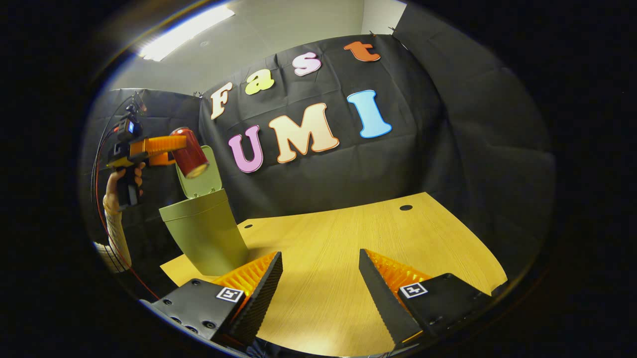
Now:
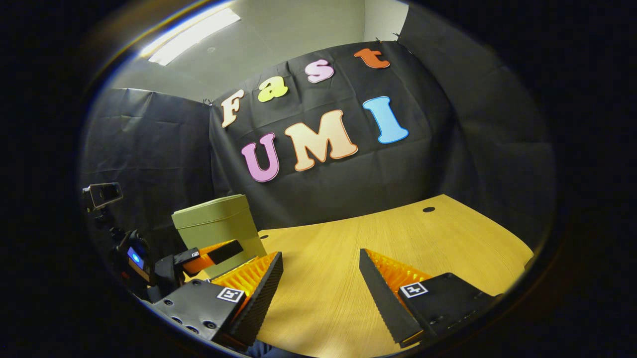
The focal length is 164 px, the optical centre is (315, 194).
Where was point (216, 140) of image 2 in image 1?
[205, 131]
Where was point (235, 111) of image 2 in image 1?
[223, 103]
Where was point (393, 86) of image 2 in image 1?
[381, 80]
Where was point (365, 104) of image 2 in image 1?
[349, 98]
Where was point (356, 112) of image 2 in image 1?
[340, 106]
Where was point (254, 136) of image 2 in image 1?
[240, 128]
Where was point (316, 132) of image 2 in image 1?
[299, 125]
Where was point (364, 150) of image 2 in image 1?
[345, 144]
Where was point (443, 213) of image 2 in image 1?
[421, 212]
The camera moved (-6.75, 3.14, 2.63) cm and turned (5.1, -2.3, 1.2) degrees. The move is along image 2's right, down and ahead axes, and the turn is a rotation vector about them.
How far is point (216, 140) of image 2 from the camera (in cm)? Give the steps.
Same point in image 1: (205, 131)
Lens distortion: too large to triangulate
Estimated depth ≈ 104.2 cm
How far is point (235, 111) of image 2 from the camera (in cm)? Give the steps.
Same point in image 1: (223, 103)
Lens distortion: too large to triangulate
Estimated depth ≈ 104.2 cm
